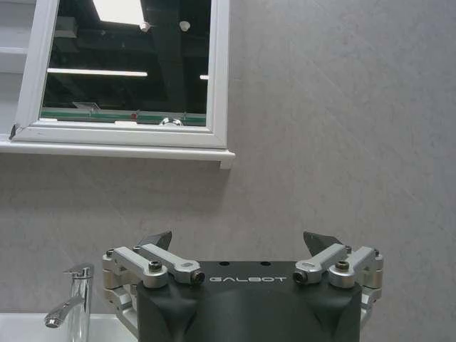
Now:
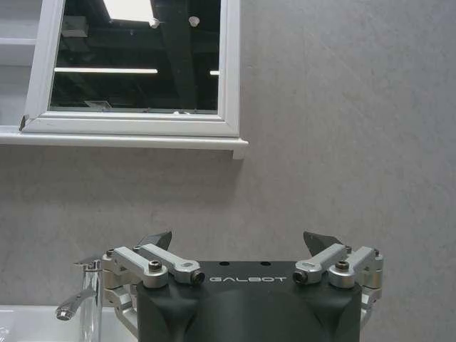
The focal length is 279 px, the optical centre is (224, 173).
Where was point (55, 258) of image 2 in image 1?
[43, 265]
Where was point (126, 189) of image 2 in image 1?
[115, 197]
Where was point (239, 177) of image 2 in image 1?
[226, 186]
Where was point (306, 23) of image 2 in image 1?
[293, 39]
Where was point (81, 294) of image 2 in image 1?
[70, 302]
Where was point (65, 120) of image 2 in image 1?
[56, 130]
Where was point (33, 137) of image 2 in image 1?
[23, 145]
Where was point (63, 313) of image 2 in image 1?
[51, 321]
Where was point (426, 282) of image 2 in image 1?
[401, 287]
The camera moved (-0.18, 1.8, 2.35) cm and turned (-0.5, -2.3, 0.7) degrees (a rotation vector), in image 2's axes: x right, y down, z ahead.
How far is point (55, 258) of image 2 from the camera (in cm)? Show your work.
In image 1: (43, 265)
Lens distortion: small
With the camera's turn undone = (43, 265) rotated by (0.5, 2.3, -0.7) degrees = (60, 262)
Disparity in x = 60 - 55 = 5 px, too small to triangulate
Depth ≈ 66.7 cm
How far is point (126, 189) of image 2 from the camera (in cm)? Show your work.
In image 1: (115, 197)
Lens distortion: small
With the camera's turn undone = (115, 197) rotated by (0.5, 2.3, -0.7) degrees = (128, 195)
Disparity in y = 195 - 189 = 6 px, too small to triangulate
Depth ≈ 69.8 cm
